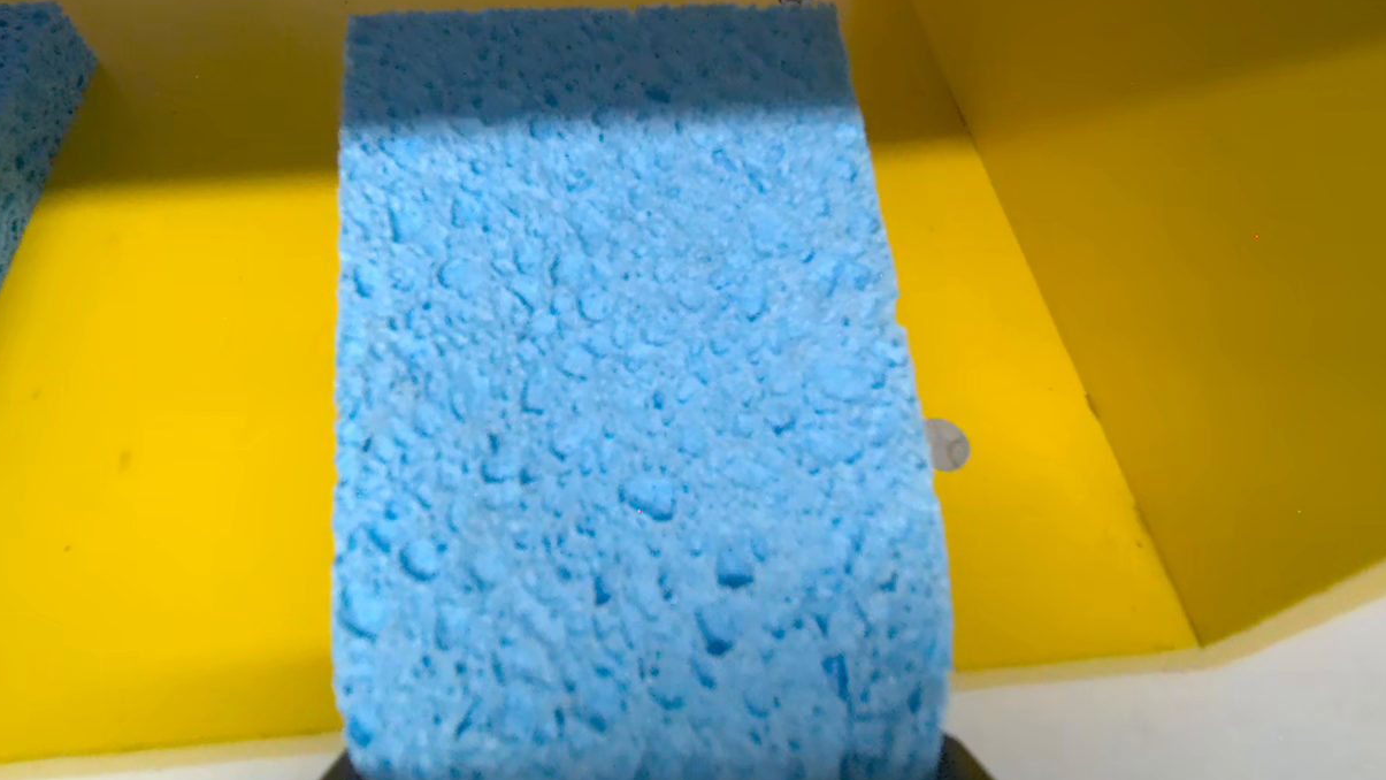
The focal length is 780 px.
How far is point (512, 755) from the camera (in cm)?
8.3
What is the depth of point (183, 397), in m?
0.142
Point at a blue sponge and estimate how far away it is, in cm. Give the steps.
Location: (648, 601)
Opposite edges: (333, 525), (938, 514)
Span in the image = √((938 − 333)² + (525 − 514)²) = 605 px
Physical span ≈ 7.2 cm
Depth = focal length × physical span / span in the image = 780 × 7.2 / 605 = 9.3 cm
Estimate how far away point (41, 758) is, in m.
0.111
